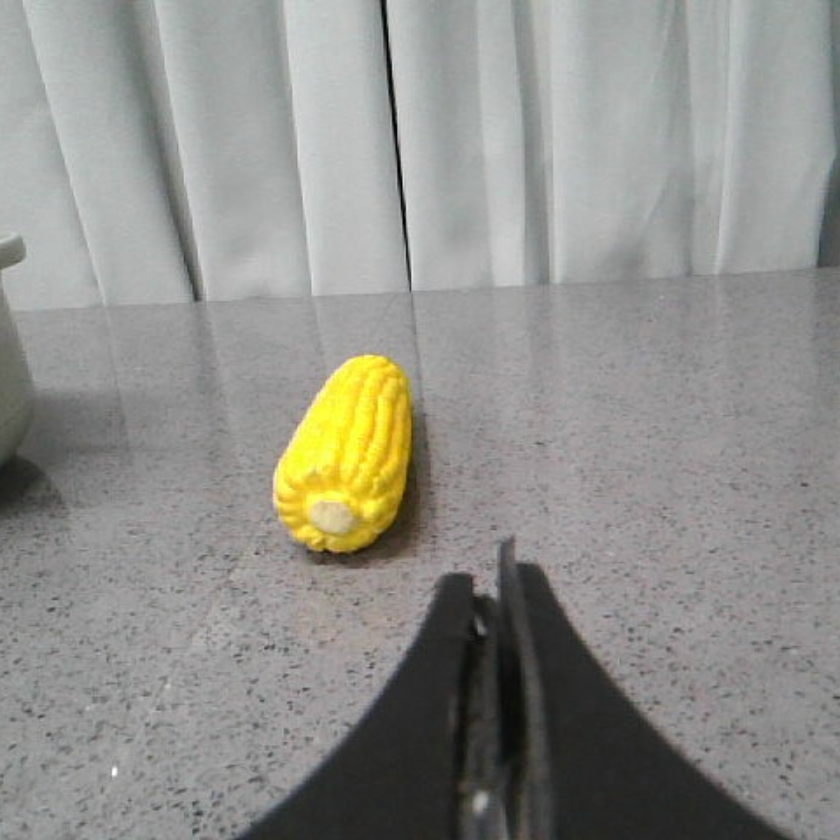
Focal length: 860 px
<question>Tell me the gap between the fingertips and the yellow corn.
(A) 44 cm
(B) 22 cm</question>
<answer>B</answer>
